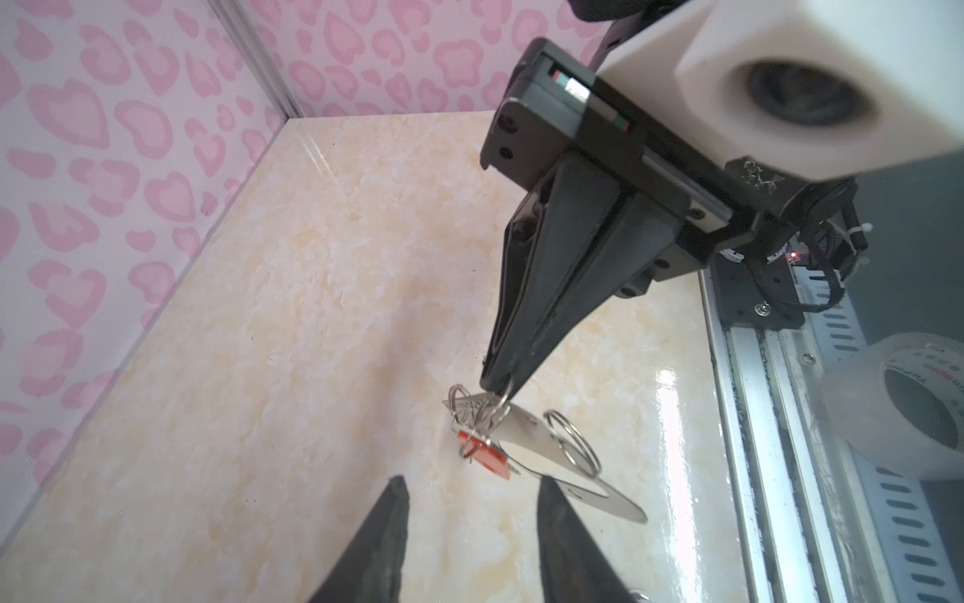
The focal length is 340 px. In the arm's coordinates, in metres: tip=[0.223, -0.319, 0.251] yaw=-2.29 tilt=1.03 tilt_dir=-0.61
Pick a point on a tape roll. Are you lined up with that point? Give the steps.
Tape roll: at (865, 386)
Where the gripper would land if lowered vertically: (513, 516)
Offset right in the image ≈ 0.289 m
Offset up in the image ≈ 0.081 m
Image right, in the arm's axes = (cos(yaw), sin(yaw)) = (cos(-2.29), sin(-2.29)) = (-0.659, -0.752)
Image up, in the arm's axes = (-sin(yaw), cos(yaw)) = (0.752, -0.659)
Move = offset right × image right + offset up × image up = 0.289 × (-0.659, -0.752) + 0.081 × (0.752, -0.659) = (-0.130, -0.271) m
New position = tip + move = (0.223, -0.319) + (-0.130, -0.271) = (0.093, -0.590) m
Length of the move = √((-0.130)² + (-0.271)²) = 0.301 m
Lined up (within 0.02 m)? 0.301 ≥ 0.02, so no
